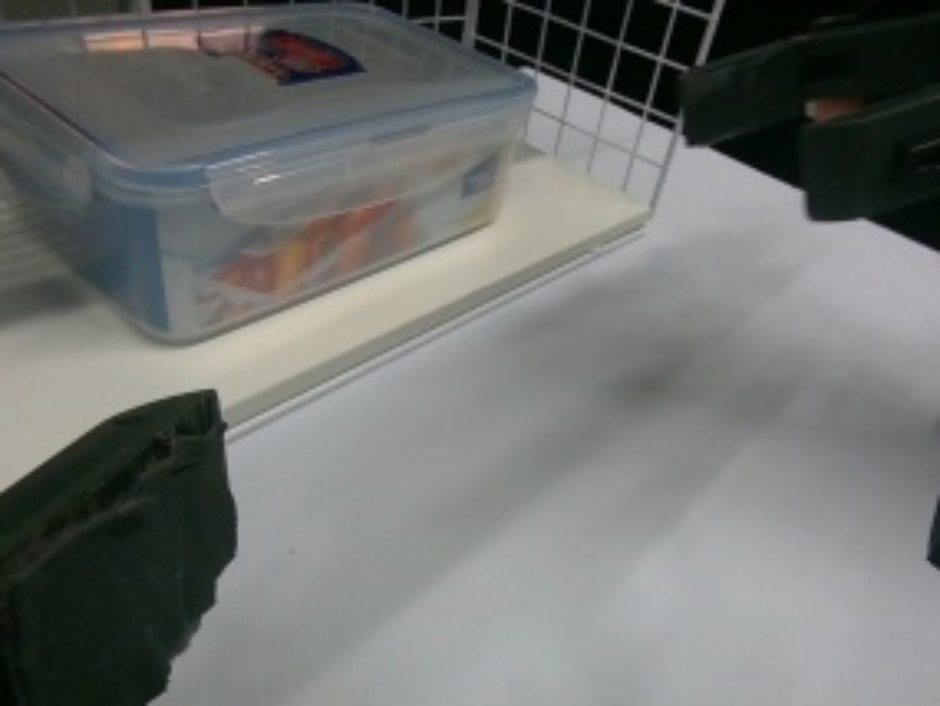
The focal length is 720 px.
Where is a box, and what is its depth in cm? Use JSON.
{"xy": [229, 156], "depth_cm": 21.3}
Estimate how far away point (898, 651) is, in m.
0.222
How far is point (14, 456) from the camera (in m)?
0.198
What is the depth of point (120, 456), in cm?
7.0
